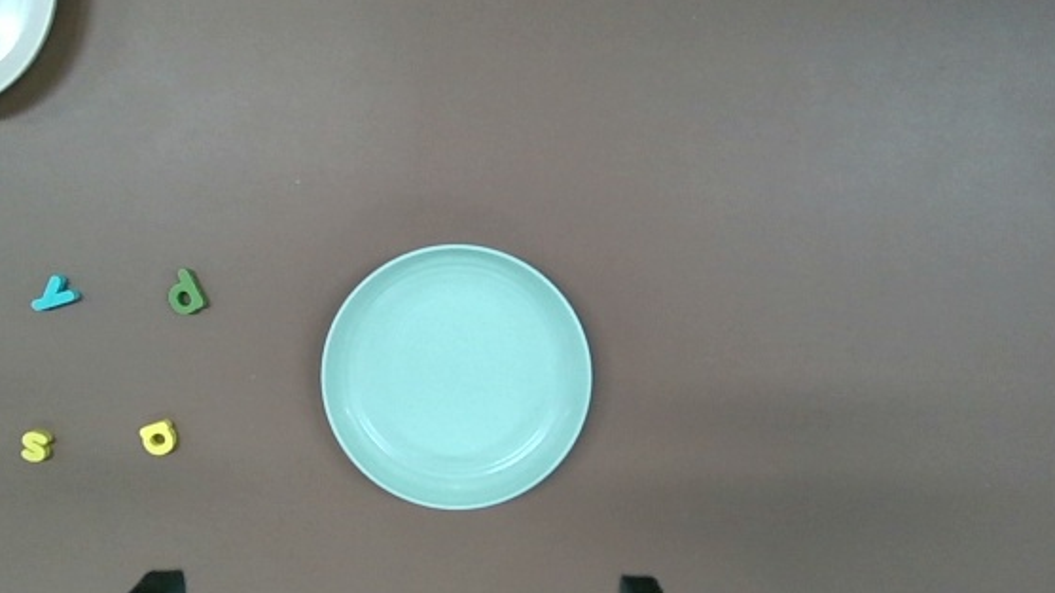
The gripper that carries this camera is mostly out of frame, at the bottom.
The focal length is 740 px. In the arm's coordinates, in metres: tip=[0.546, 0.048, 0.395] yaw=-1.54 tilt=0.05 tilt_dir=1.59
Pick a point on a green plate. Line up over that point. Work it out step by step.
Green plate: at (455, 359)
Going straight down, the gripper lands at: (462, 343)
Offset right in the picture ≈ -0.005 m
Offset up in the picture ≈ -0.012 m
Picture right, in the arm's axes = (cos(yaw), sin(yaw)) = (cos(-1.54), sin(-1.54)) = (0.031, -1.000)
Picture up, in the arm's axes = (-sin(yaw), cos(yaw)) = (1.000, 0.031)
Move = offset right × picture right + offset up × picture up = -0.005 × (0.031, -1.000) + (-0.012) × (1.000, 0.031) = (-0.012, 0.005) m
Target = tip + move = (0.546, 0.048) + (-0.012, 0.005) = (0.534, 0.053) m
Distance to move = √((-0.012)² + 0.005²) = 0.013 m
Already lined up (within 0.02 m)? 0.013 < 0.02, so yes
